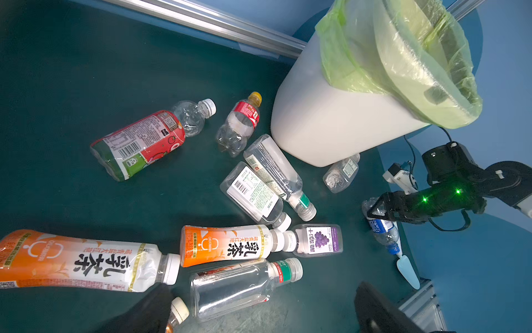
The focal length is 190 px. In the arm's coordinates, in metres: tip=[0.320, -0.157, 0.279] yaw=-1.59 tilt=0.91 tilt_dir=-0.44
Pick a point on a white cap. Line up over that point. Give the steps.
White cap: pixel (174, 258)
Where the gripper would land: (193, 264)
Error right in the image ≈ -0.026 m
Error up in the image ≈ 0.007 m
Image right, in the arm's axes = (cos(yaw), sin(yaw)) = (cos(-1.59), sin(-1.59)) = (-0.019, -1.000)
Image up, in the arm's axes = (-sin(yaw), cos(yaw)) = (1.000, -0.019)
Move = error right · image right + error up · image up = -0.026 · (-0.019, -1.000) + 0.007 · (1.000, -0.019) = (0.007, 0.026) m
Goal = tip + move = (0.320, -0.157) + (0.007, 0.026) = (0.327, -0.131) m
Length of the move = √(0.007² + 0.026²) = 0.027 m
Already lined up (within 0.02 m)? 0.027 ≥ 0.02, so no
